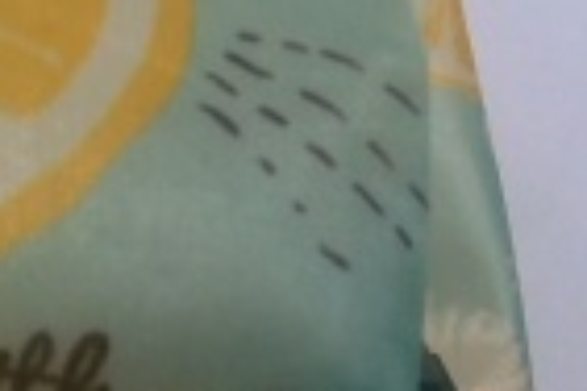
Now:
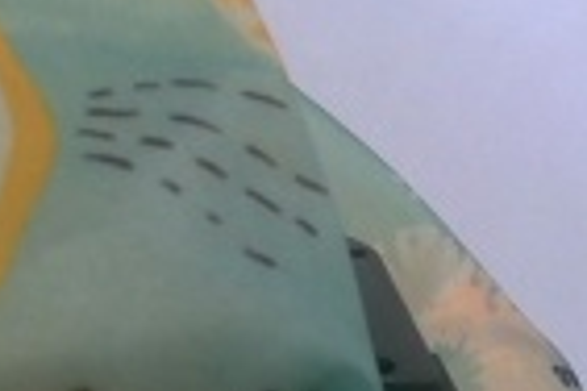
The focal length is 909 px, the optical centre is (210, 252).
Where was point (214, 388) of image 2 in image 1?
moved
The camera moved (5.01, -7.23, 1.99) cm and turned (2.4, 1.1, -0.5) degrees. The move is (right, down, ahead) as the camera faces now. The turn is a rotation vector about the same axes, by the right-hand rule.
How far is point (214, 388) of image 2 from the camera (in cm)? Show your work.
In image 1: it moved, so can't triangulate
Depth ≈ 6.7 cm
